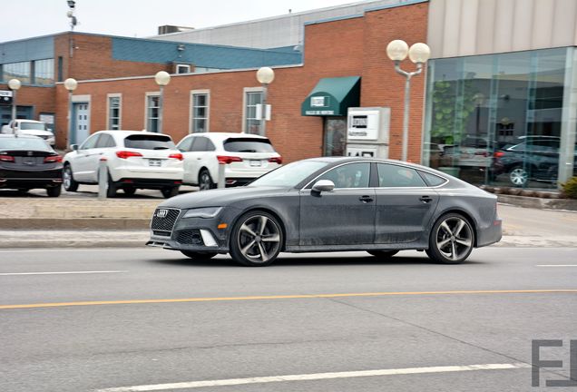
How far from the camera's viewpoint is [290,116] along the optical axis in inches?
1473

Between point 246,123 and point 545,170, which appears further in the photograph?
point 246,123

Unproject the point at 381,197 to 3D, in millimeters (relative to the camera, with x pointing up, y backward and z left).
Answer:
(-19, -12641, -1332)

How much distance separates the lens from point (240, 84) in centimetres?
4072

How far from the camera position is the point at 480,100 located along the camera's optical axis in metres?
28.6

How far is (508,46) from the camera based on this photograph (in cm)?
2786

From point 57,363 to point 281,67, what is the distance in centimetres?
3267

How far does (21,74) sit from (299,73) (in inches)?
1528

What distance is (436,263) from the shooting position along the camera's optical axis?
43.6 ft

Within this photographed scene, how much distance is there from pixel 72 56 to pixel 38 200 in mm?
43172

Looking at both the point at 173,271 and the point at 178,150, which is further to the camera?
the point at 178,150

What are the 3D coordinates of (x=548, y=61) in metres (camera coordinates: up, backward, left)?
(4.05, -26.52, -7.81)

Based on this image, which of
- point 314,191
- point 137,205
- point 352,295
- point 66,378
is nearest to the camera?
point 66,378

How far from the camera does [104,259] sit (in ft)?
41.6

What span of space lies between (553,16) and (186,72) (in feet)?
137

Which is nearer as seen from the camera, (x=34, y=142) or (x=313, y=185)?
(x=313, y=185)

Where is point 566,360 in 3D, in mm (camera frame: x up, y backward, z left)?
(-1286, -6891, -2172)

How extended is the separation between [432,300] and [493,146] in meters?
19.6

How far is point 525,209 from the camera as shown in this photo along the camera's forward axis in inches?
986

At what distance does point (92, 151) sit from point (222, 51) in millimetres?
44137

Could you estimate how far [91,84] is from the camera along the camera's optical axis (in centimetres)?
5488

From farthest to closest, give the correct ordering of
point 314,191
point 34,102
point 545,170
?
1. point 34,102
2. point 545,170
3. point 314,191

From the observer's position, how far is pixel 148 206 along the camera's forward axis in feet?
57.3
